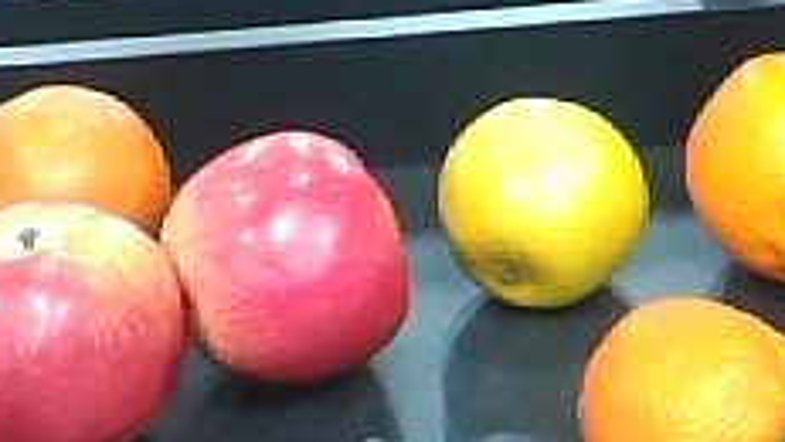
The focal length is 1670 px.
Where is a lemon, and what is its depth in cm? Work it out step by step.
Location: (542, 181)
Edges: (467, 127), (613, 274)
Span in pixels = sqrt((613 - 467)^2 + (274 - 127)^2) = 207 px
Real span: about 8.4 cm
Depth = focal length * real span / span in pixels = 1670 * 8.4 / 207 = 67.8 cm
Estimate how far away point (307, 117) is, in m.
0.820
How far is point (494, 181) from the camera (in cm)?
66.2
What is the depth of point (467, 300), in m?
0.707
